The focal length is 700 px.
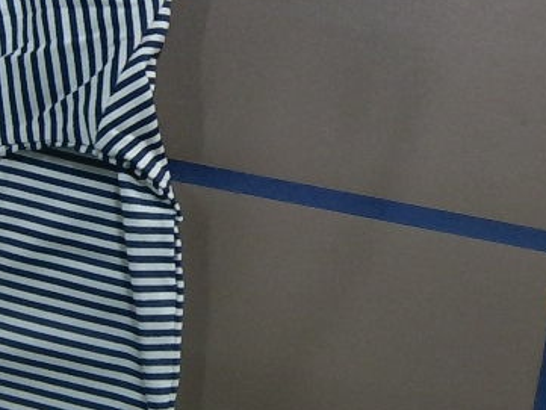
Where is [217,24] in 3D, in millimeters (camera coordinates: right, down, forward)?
(-26, -83, 320)

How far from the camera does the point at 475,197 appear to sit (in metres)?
0.321

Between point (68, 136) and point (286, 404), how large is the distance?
0.509 feet

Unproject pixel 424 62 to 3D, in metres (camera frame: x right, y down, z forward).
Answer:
(0.070, -0.066, 0.319)

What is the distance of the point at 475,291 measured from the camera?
0.322 m

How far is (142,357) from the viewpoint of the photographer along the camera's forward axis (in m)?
0.308

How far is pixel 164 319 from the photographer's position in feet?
1.002

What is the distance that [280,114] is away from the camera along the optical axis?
1.052 feet

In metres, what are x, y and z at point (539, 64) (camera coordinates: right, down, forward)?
(0.124, -0.065, 0.319)

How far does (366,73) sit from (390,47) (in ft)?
0.054

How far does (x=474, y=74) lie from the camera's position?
1.048 ft

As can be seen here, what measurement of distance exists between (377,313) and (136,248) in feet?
0.369

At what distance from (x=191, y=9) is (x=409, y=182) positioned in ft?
0.421

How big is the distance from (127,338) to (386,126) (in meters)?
0.151

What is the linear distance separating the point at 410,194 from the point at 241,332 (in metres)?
0.100

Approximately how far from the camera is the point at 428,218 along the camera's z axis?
1.054 feet

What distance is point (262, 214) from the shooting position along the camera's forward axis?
322mm

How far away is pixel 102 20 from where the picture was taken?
0.305 meters
